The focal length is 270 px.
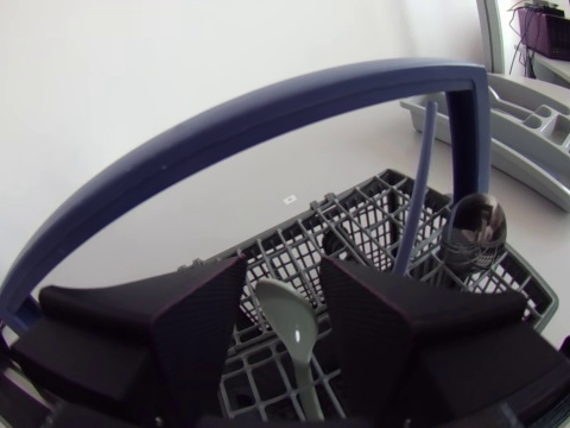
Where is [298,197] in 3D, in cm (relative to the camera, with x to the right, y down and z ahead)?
(2.0, -2.4, 39.7)

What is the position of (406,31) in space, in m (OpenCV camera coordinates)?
(0.384, -0.558, 0.633)

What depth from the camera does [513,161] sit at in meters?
0.246

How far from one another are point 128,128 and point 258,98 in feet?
1.876

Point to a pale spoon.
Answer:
[279, 312]

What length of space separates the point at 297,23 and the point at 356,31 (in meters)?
0.180

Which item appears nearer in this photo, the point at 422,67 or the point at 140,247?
the point at 422,67

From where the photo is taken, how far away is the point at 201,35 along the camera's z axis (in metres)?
0.457

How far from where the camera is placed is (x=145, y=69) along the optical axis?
44.6 cm

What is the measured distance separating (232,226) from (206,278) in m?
0.331

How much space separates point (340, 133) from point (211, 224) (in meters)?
0.305

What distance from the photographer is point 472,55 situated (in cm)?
78.4

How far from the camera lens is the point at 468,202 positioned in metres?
0.096

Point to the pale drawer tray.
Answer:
(532,131)

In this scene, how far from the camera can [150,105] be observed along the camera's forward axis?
48.9cm

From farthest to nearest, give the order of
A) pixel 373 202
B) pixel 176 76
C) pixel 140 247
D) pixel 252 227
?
pixel 176 76
pixel 140 247
pixel 252 227
pixel 373 202

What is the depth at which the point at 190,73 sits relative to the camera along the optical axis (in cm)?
49.2

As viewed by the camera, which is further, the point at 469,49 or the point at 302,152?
the point at 469,49

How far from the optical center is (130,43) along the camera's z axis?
40.1 centimetres

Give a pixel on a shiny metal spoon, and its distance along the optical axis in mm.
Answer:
[475, 228], 95 mm
